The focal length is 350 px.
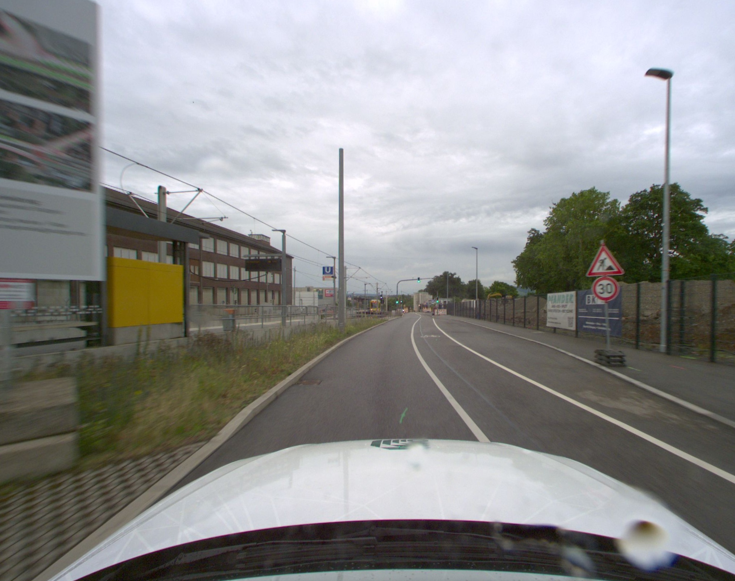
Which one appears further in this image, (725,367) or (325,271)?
(325,271)

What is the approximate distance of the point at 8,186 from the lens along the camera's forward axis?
3777 millimetres

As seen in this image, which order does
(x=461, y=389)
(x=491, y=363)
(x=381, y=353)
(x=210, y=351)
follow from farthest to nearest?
(x=381, y=353) → (x=210, y=351) → (x=491, y=363) → (x=461, y=389)

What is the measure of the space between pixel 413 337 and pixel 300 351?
753 centimetres

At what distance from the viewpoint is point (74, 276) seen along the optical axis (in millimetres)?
4071

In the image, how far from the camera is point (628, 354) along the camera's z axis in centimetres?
924

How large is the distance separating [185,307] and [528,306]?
18943 mm

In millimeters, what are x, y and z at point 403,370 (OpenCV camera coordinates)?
(878, 1903, 8326)

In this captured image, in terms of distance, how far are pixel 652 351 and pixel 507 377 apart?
20.2 feet

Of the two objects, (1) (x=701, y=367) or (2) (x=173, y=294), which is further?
(2) (x=173, y=294)

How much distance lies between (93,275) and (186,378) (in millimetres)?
3148

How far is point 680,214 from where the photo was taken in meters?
52.0

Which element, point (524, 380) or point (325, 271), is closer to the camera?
point (524, 380)

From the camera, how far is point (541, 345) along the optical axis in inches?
484

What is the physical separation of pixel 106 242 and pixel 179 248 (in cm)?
677

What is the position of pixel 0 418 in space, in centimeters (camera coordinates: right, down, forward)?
(-328, 115, 339)

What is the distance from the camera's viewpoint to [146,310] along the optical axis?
9.12 metres

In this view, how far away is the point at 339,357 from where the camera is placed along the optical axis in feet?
37.0

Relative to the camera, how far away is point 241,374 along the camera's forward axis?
7.04m

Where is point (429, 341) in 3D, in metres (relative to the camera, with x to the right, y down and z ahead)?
(2.74, 2.18, 14.98)

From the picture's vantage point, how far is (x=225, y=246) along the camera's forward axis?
69107 mm

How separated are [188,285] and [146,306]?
5.01 feet

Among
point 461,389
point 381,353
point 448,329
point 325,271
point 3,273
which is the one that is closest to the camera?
point 3,273
